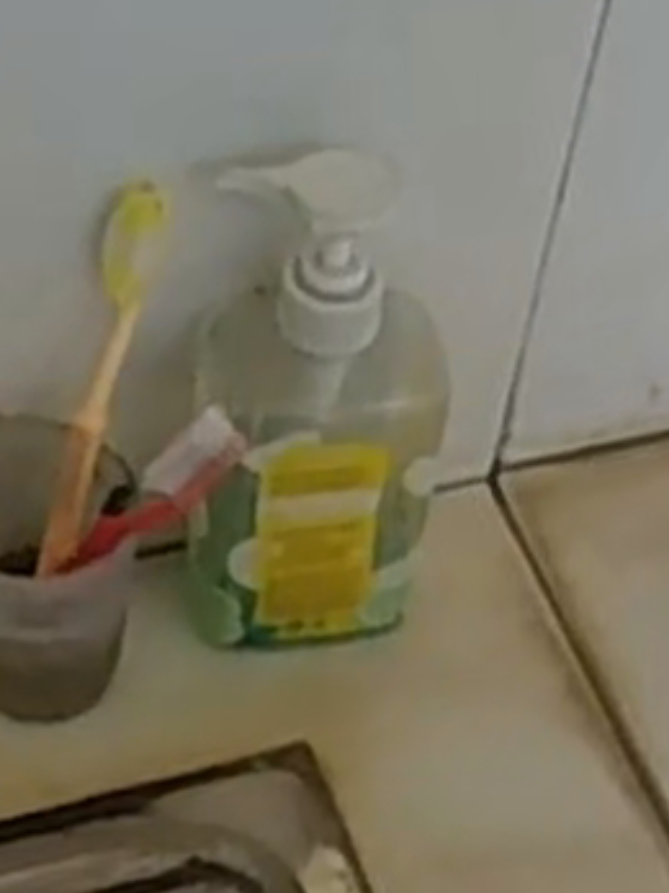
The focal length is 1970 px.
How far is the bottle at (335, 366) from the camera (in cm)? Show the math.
Edge pixels: (335, 147), (309, 646)
Physical size ≈ 16.4 cm
Size in pixels = sqrt((335 - 309)^2 + (646 - 147)^2) = 500 px
Depth = focal length * physical size / size in pixels = 1970 * 16.4 / 500 = 64.6 cm
